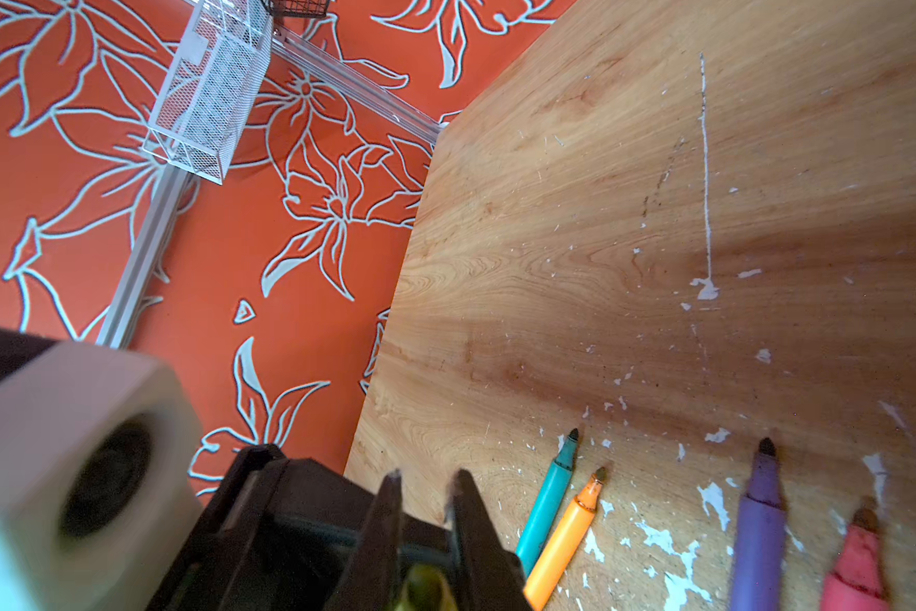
Pushing the purple pen at (x=758, y=549) in a straight line until it touches the blue pen at (x=562, y=467): which way does the purple pen at (x=758, y=549) travel in the camera's view, left or right?

left

Moving straight at a fixed speed, which of the blue pen at (x=562, y=467) or the purple pen at (x=758, y=549) would take the camera fewer seconds to touch?

the purple pen

After a horizontal flip of the picture, would the blue pen at (x=562, y=467) sit further to the left or right than the purple pen at (x=758, y=549)?

right

